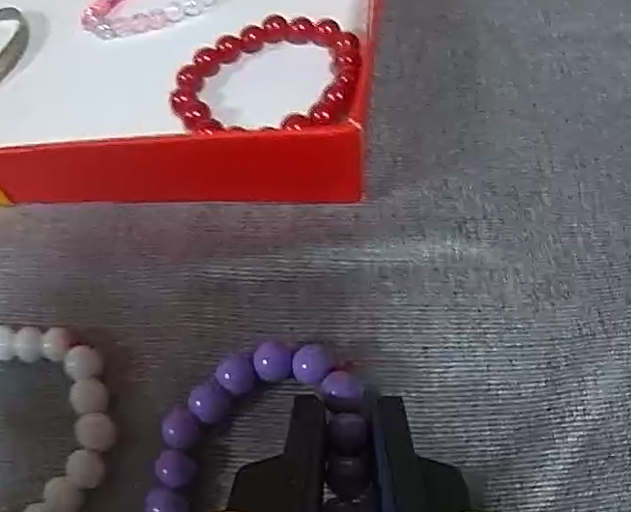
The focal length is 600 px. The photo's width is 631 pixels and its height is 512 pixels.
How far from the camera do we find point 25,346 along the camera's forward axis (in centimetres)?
14.5

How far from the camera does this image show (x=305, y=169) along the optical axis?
0.516 ft

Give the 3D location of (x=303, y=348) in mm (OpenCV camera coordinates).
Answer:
(-3, 22, 140)

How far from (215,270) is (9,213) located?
80 millimetres

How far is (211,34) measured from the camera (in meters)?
0.21

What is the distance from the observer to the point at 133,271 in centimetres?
16.3

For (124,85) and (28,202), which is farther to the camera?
(124,85)

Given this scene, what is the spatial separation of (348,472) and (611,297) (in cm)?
8.8

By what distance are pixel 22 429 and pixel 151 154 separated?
0.08 metres

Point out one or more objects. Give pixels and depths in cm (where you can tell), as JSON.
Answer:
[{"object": "pink-and-clear bead bracelet", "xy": [157, 0]}, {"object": "white bead bracelet", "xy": [5, 437]}, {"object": "red box", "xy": [68, 175], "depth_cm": 16.5}, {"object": "red bead bracelet", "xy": [269, 73]}, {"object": "purple bead bracelet", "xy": [232, 400]}]

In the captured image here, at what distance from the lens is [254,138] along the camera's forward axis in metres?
0.15

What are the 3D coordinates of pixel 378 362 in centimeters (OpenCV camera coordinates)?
(1.5, 2.6, 14.3)

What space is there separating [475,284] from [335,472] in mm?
67

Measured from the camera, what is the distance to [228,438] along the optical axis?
0.444ft

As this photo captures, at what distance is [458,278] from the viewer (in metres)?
0.15

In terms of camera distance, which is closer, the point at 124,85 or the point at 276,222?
the point at 276,222

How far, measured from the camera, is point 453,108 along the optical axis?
0.621 feet

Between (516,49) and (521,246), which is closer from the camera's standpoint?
(521,246)
